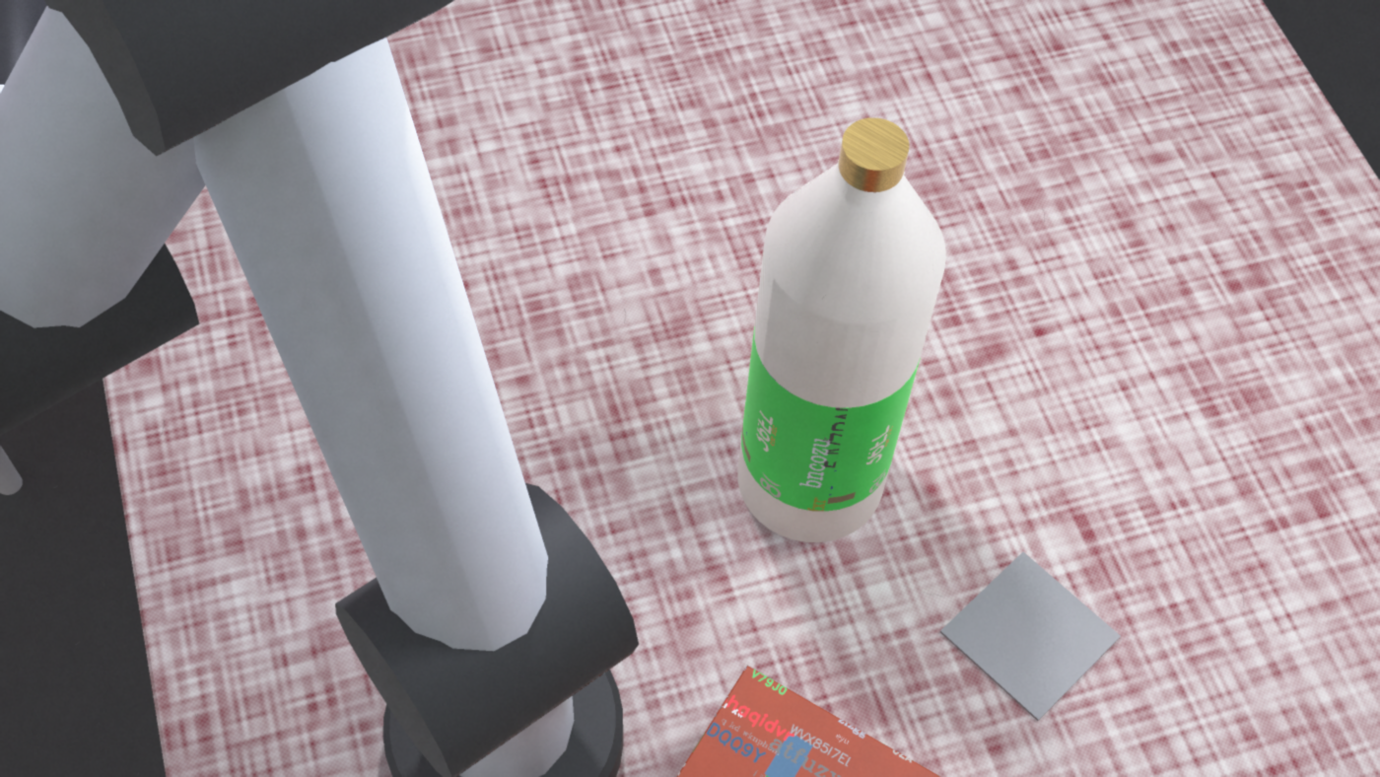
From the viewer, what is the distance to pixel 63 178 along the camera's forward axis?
568mm

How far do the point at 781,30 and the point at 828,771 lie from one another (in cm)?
57.0

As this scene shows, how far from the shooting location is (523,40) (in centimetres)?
119.5

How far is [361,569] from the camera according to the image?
0.98 metres

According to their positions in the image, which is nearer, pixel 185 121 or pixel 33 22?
pixel 185 121

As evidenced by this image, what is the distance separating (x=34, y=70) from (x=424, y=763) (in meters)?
0.45

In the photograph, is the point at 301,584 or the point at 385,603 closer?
the point at 385,603

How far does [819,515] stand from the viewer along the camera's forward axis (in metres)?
0.97

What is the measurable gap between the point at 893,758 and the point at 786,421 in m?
0.18

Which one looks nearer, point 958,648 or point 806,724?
point 806,724

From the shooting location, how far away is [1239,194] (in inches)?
45.05

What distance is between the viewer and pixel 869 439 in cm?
90.3

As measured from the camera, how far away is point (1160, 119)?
1.18m

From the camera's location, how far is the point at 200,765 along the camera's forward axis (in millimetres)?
918

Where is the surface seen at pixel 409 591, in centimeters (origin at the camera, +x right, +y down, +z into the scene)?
(-11.9, 8.6, 72.0)

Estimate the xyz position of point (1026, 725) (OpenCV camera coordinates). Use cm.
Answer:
(18.7, 18.7, 94.5)

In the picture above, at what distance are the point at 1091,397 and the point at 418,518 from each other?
0.52 meters

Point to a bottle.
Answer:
(838, 338)
